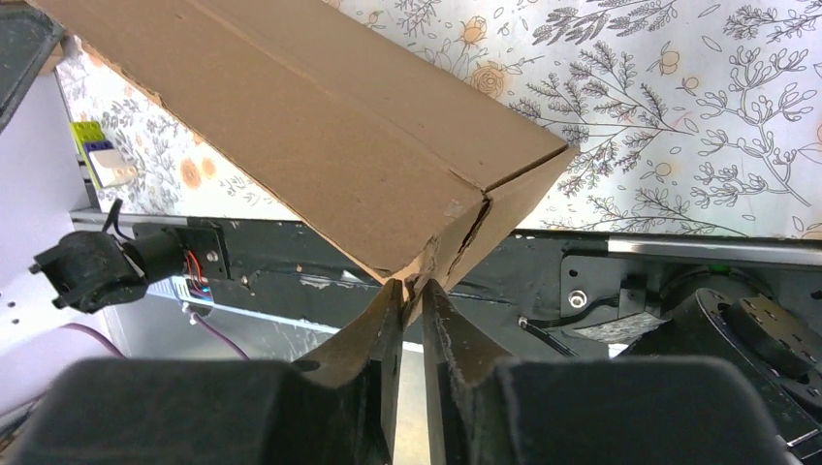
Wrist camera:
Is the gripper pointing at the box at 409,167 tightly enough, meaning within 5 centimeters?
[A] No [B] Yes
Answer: [B]
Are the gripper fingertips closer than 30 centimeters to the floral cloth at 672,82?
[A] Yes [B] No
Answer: [A]
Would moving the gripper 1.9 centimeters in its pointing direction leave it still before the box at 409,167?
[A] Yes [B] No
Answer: [A]
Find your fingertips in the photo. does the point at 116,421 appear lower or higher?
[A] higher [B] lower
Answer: [B]
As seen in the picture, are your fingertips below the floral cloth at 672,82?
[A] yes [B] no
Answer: [A]
